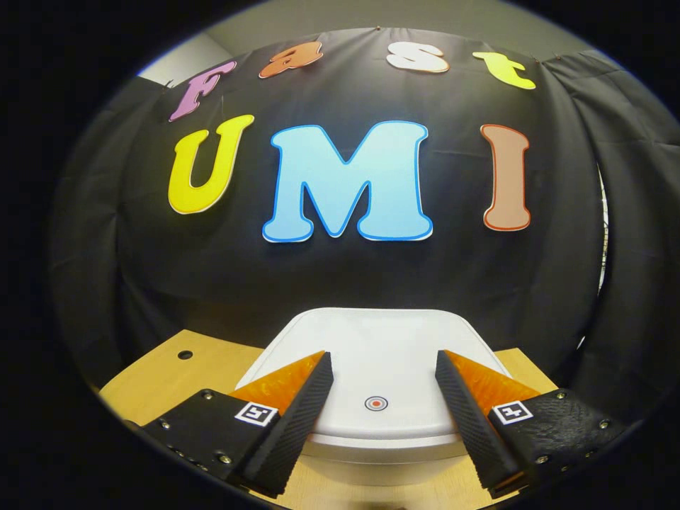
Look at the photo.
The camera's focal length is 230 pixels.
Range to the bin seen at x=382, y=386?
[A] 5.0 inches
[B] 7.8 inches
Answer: [A]
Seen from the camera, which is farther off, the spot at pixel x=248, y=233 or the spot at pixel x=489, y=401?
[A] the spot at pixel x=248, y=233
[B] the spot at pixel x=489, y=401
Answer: [A]
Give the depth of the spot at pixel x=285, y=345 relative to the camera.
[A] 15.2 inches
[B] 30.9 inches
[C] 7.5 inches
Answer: [C]
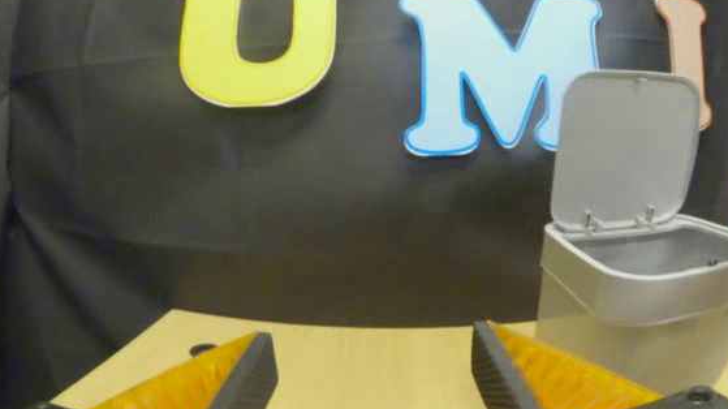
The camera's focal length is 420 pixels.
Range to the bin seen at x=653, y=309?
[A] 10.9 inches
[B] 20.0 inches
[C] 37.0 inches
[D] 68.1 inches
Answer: [A]
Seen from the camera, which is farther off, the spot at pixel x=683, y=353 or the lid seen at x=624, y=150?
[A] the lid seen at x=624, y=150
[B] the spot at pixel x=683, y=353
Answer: [A]
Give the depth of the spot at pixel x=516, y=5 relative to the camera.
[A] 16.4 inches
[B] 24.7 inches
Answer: [B]
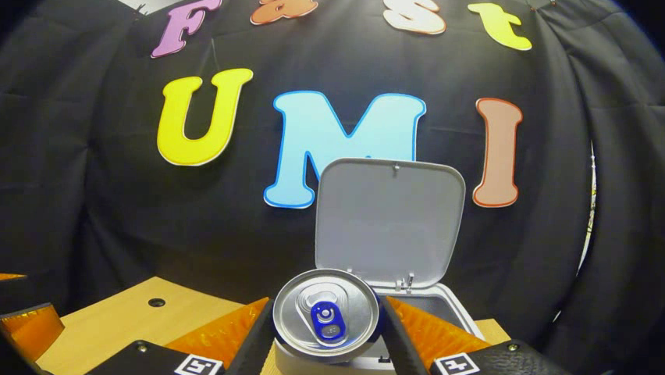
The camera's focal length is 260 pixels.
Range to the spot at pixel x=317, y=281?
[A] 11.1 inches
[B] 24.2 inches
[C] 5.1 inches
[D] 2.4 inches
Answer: [C]
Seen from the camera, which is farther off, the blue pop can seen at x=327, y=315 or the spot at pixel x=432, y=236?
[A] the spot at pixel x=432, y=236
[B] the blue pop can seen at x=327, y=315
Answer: [A]
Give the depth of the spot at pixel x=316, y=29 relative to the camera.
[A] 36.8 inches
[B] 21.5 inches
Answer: [B]
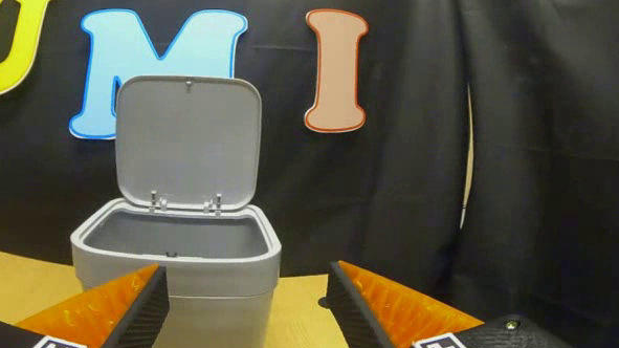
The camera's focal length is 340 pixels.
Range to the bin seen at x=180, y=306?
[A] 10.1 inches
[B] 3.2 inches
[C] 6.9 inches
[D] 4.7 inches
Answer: [A]
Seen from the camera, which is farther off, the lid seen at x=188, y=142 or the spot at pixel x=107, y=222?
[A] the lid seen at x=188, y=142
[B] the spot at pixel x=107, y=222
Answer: [A]
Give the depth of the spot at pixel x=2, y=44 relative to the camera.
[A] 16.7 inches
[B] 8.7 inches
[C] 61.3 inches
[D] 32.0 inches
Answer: [A]
